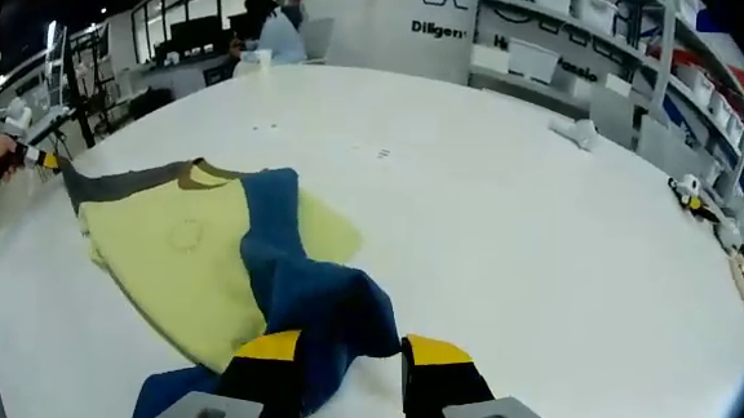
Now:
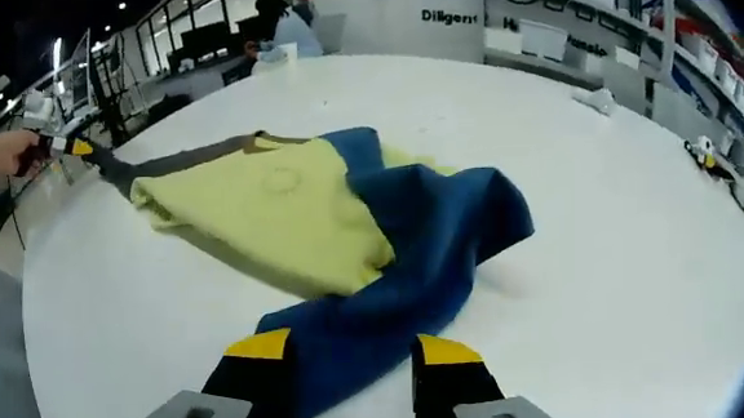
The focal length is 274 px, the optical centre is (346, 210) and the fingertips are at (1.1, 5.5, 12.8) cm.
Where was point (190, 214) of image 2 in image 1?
[109, 257]
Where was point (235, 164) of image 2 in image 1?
[156, 205]
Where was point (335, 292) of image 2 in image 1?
[206, 365]
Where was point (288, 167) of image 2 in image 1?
[197, 218]
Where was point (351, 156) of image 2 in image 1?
[259, 211]
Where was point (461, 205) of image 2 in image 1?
[319, 304]
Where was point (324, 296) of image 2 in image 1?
[202, 367]
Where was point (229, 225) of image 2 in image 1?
[133, 276]
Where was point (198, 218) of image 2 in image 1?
[113, 263]
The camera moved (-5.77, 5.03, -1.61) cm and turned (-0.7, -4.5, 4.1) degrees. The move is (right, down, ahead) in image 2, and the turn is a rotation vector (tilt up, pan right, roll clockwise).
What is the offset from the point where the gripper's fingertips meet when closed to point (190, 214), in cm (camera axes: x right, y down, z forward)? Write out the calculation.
Match in image 1: (109, 257)
Lens distortion: too large to triangulate
Estimated depth ≈ 21.1 cm
Right of the camera ≈ -13.6 cm
Down from the camera ≈ 0.3 cm
From the fingertips = (right, down, depth) − fingertips = (-13.6, 0.3, 21.1) − (1.1, 5.5, 12.8) = (-14.7, -5.2, 8.3) cm
Between the fingers? no
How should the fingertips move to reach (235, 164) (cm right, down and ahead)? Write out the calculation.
Match in image 1: (156, 205)
Lens distortion: too large to triangulate
Estimated depth ≈ 27.5 cm
Right of the camera ≈ -11.9 cm
Down from the camera ≈ -5.0 cm
From the fingertips = (right, down, depth) − fingertips = (-11.9, -5.0, 27.5) − (1.1, 5.5, 12.8) = (-13.0, -10.5, 14.7) cm
Between the fingers? no
